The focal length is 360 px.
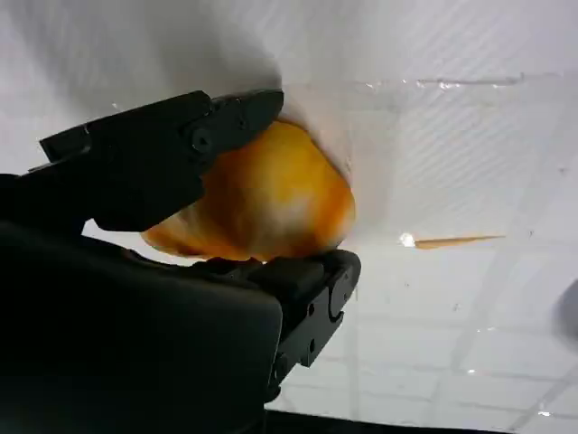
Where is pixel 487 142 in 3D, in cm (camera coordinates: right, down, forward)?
(8.0, -3.2, 14.3)

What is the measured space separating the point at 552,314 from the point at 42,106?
31.2cm

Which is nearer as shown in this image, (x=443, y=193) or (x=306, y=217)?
(x=306, y=217)

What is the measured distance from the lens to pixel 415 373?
0.320 meters

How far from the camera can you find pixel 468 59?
0.121 meters

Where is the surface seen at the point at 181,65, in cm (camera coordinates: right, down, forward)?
(-4.4, -6.3, 14.3)

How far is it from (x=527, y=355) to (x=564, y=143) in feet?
0.645

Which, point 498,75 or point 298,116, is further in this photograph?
point 298,116

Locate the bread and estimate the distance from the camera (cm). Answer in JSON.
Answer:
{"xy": [272, 200], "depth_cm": 13.1}

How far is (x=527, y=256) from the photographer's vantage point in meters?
0.186

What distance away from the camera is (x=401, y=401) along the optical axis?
37.6 centimetres

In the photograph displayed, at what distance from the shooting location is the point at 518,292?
21.0 centimetres

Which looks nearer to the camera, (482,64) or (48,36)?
(482,64)

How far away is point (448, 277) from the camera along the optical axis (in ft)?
0.691

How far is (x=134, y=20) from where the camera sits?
0.439 feet

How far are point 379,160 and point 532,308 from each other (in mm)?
151

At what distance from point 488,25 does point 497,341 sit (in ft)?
0.740

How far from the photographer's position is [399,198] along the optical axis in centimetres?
17.2
